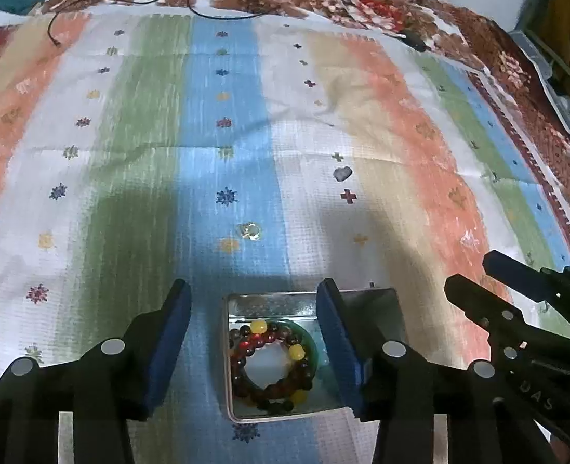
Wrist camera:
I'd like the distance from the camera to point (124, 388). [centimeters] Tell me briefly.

Close to 6.4 cm.

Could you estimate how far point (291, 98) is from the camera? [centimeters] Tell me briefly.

44.0 cm from the camera.

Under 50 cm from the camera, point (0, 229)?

Yes.

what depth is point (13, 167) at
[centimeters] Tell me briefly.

It's 27.1 cm away.

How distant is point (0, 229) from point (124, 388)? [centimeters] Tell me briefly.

They're about 31.2 cm apart.

